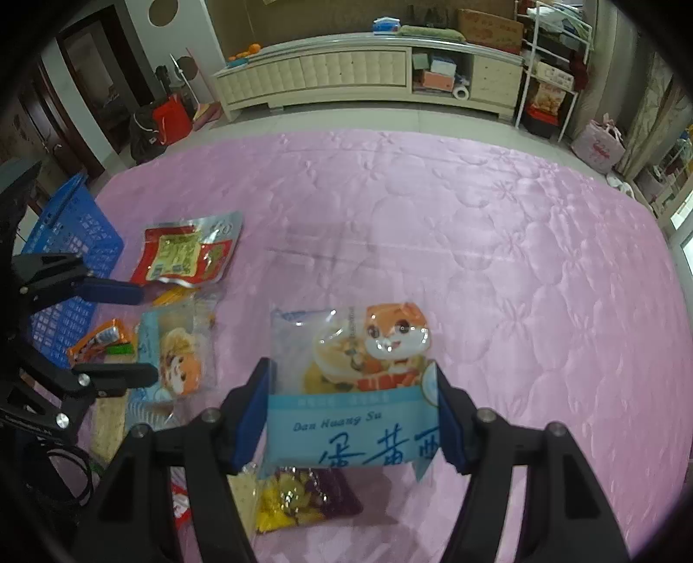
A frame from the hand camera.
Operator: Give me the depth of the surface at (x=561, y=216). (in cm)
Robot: 21.0cm
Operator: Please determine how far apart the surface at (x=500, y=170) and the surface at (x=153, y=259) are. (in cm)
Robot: 40.6cm
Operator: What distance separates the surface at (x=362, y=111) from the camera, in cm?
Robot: 109.8cm
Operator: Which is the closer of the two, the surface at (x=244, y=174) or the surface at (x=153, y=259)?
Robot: the surface at (x=153, y=259)
